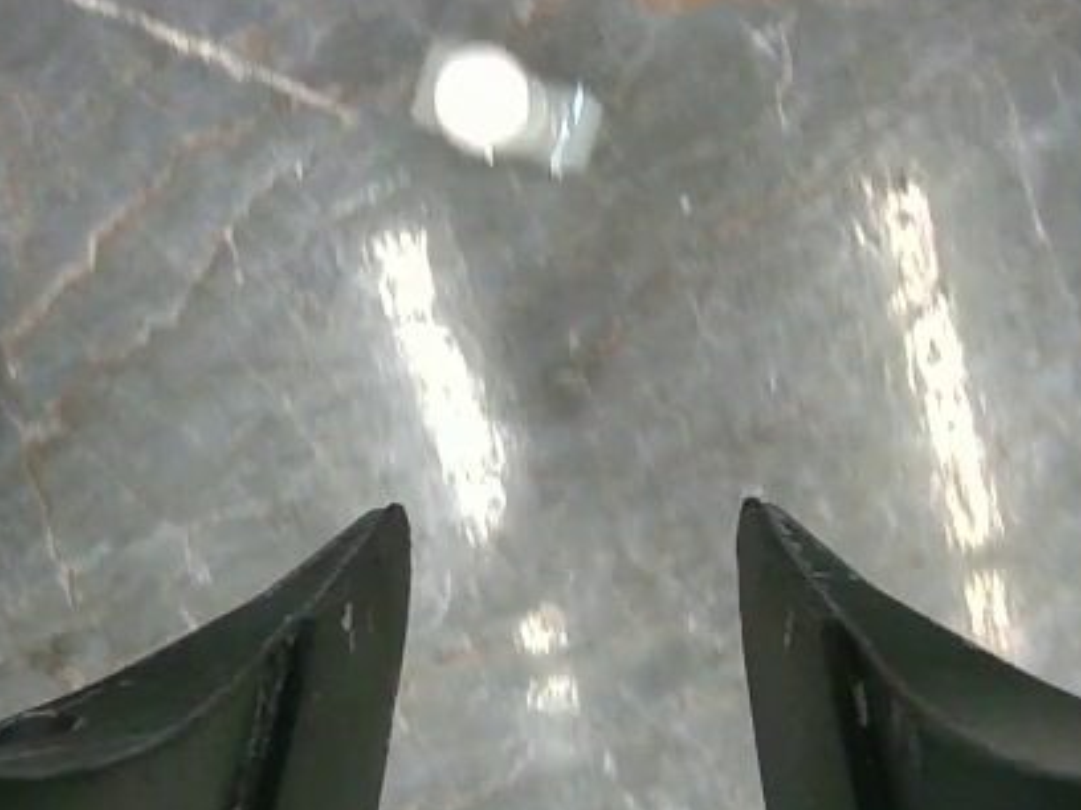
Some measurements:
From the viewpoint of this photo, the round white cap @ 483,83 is 6 inches away.
